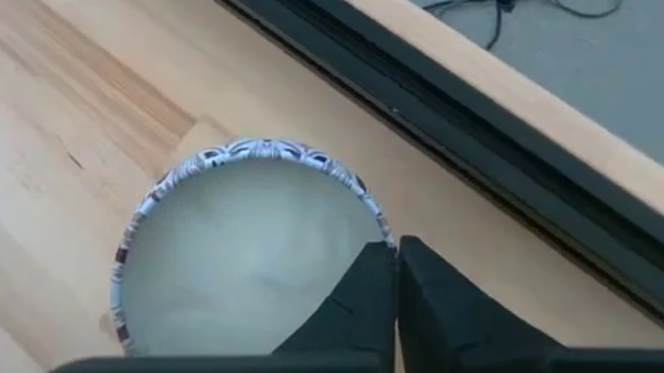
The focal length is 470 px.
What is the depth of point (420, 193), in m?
0.151
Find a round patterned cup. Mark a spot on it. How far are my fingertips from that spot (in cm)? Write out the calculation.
Where the fingertips would meet: at (394, 254), depth: about 10.9 cm
Round patterned cup: at (258, 219), depth: about 11.6 cm
Ahead = object depth - fingertip depth = 11.6 - 10.9 = 0.7 cm
Right of the fingertips: about -3.3 cm
Down from the fingertips: about -0.8 cm
Distance = sqrt(ahead^2 + right^2 + down^2) = sqrt(0.7^2 + (-3.3)^2 + (-0.8)^2) = 3.5 cm
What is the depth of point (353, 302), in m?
0.073
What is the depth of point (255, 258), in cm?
11.6
